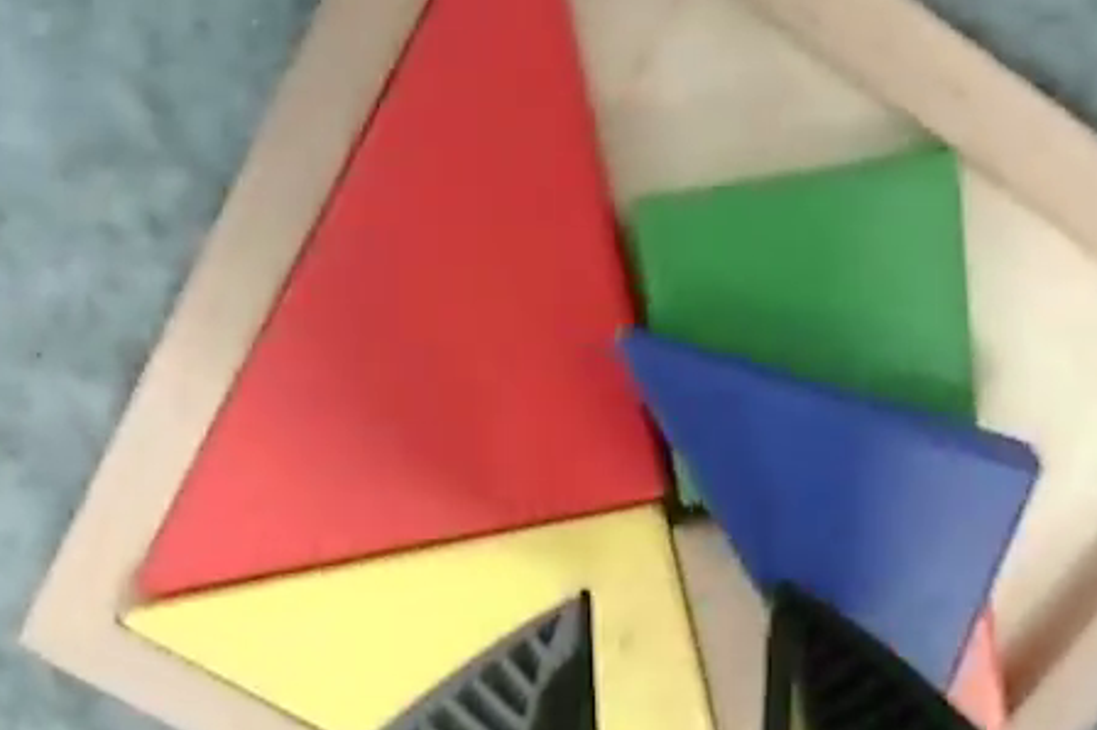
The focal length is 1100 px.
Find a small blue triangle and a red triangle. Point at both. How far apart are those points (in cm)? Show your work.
Small blue triangle: pixel (863, 500), depth ≈ 12.3 cm
Red triangle: pixel (432, 390), depth ≈ 12.7 cm
Offset across the image ≈ 5.0 cm
Depth offset = 12.7 - 12.3 = 0.4 cm
Distance = √(offset across the image² + depth offset²) = √(5.0² + 0.4²) = 5.0 cm
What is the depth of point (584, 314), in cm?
12.3
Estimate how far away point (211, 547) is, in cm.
13.4
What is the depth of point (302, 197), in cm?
12.1
